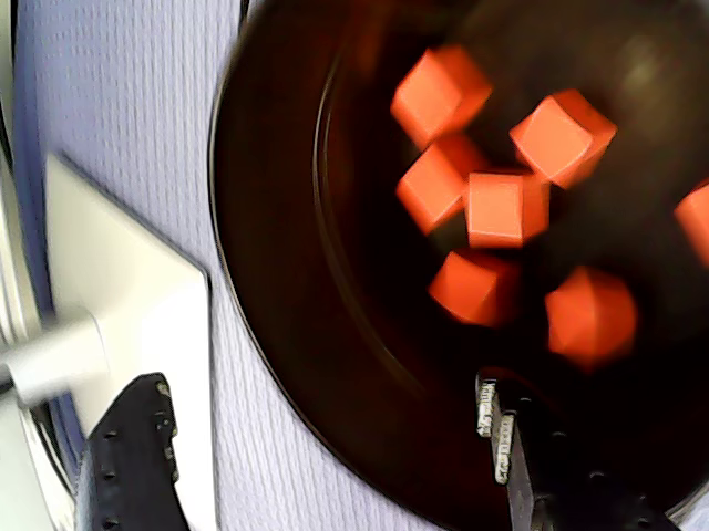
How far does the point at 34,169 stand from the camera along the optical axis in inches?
17.65
